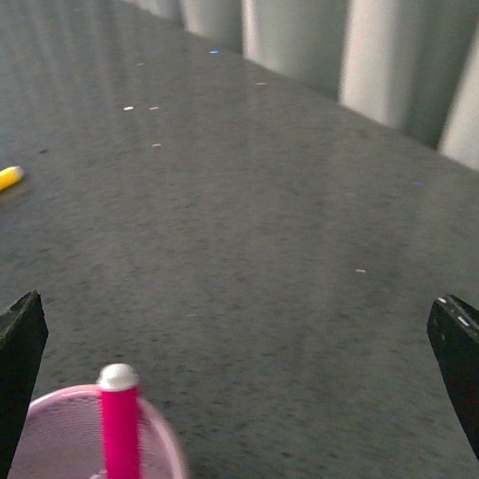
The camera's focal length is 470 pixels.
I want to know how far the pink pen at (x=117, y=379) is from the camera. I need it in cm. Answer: 17.2 cm
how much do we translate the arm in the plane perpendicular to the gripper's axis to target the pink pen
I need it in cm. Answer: 3.5 cm left, then 7.3 cm down
